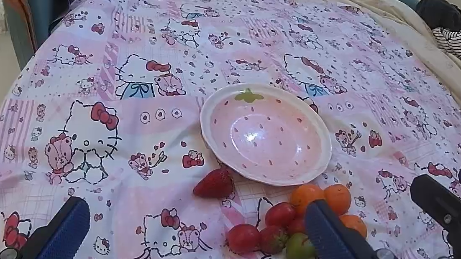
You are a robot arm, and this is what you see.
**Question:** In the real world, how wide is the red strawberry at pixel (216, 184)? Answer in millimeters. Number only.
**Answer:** 39

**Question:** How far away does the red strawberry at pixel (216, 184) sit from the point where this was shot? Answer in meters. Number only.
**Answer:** 0.281

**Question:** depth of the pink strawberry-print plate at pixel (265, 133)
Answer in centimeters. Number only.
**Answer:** 38.5

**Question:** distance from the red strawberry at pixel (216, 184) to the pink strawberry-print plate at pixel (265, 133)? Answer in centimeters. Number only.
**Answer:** 14.4

